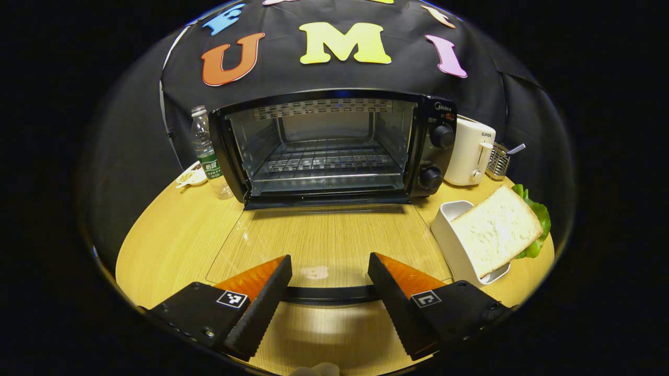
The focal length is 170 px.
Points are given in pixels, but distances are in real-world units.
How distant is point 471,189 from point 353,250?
0.984ft

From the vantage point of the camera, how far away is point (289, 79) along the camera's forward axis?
437mm

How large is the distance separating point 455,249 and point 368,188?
0.501 feet

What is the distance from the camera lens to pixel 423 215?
23.1 centimetres

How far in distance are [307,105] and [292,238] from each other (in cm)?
19.3

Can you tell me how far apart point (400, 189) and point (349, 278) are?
156 millimetres

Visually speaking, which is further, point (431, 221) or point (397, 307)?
point (431, 221)

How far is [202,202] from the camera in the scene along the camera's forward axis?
0.28 meters

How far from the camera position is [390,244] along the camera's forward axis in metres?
0.20

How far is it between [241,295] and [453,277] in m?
0.21

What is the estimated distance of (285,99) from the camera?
15.1cm

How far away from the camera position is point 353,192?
23.6cm

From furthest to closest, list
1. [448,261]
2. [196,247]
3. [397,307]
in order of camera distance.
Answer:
[196,247] > [448,261] > [397,307]

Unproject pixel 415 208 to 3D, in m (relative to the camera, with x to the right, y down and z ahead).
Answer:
(0.132, 0.030, 0.245)

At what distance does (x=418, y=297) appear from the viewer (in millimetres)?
62

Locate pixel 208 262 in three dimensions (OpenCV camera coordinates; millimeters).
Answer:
(-180, 117, 171)

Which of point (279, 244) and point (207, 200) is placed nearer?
point (279, 244)

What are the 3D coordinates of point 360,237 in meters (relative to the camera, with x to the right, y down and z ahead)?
(0.037, 0.068, 0.209)

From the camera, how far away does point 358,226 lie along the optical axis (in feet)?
0.74

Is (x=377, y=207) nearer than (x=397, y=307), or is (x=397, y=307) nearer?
(x=397, y=307)

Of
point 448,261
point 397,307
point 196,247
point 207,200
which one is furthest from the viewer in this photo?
point 207,200

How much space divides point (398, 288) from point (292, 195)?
195 mm

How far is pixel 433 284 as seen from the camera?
7.8 centimetres
